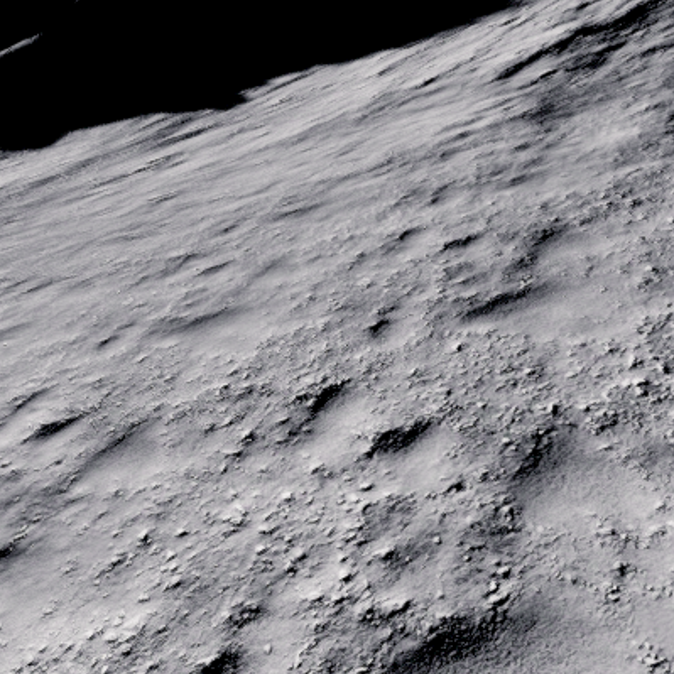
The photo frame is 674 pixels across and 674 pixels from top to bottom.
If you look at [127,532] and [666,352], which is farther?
[666,352]

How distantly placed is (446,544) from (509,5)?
83.0 ft

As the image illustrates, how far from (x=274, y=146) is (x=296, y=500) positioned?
591 inches

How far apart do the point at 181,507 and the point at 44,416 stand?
2967 millimetres

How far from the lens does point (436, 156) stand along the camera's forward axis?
1203cm

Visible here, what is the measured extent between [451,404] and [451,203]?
537cm

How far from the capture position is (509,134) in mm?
12085

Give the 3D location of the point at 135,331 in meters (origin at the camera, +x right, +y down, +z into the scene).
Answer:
(-2.96, -0.03, 7.96)

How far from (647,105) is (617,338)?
831cm

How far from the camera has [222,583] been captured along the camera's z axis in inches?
145

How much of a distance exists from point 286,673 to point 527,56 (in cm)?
1860

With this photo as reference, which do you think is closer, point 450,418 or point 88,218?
point 450,418

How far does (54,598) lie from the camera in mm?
3914

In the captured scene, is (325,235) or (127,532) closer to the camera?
(127,532)

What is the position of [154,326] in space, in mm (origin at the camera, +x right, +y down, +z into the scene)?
(-2680, -107, 7966)

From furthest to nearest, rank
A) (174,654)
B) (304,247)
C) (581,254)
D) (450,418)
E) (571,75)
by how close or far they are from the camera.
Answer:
(571,75) → (304,247) → (581,254) → (450,418) → (174,654)

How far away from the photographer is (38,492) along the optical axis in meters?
5.14

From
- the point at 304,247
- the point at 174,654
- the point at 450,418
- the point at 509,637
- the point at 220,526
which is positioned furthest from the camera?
the point at 304,247

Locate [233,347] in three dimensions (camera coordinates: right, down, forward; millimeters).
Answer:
(-1308, 163, 6853)

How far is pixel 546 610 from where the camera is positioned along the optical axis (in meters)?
3.04

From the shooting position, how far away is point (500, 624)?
3.02m

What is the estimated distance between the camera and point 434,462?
4.33 meters

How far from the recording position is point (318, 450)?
15.6ft
